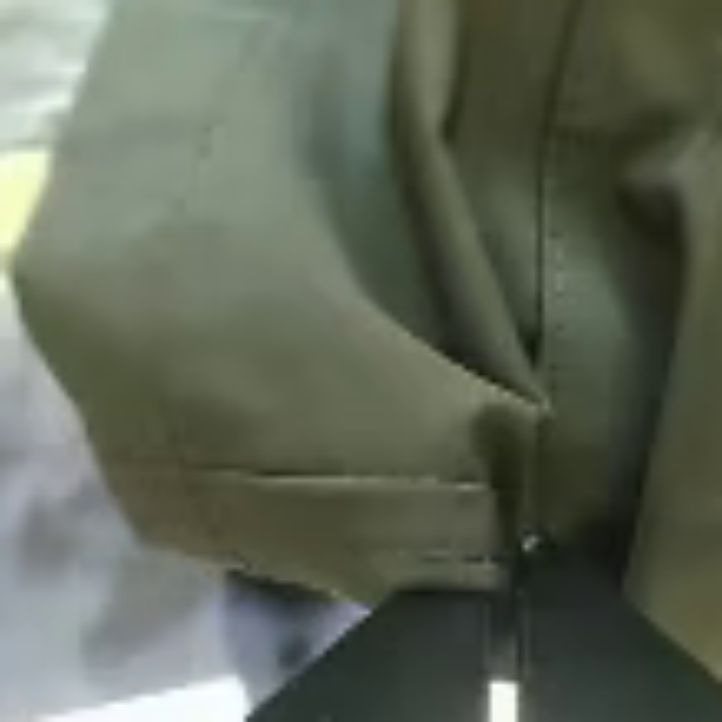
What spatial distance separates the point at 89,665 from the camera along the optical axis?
28.5cm

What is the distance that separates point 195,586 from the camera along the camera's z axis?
28.4 cm

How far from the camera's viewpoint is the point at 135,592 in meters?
0.28

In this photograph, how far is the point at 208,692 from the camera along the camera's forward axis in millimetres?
285

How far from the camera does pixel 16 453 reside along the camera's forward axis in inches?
11.00
